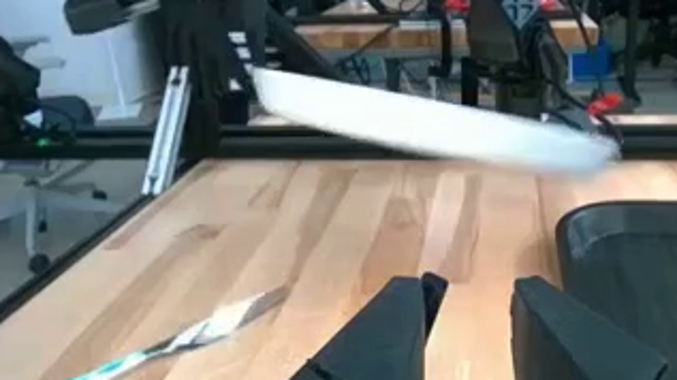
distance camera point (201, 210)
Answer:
roughly 66.1 cm
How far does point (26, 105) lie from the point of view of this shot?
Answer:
roughly 87.2 cm
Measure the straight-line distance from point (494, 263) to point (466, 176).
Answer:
roughly 19.3 cm
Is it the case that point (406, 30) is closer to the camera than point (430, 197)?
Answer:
no
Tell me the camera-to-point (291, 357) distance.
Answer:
roughly 42.2 cm
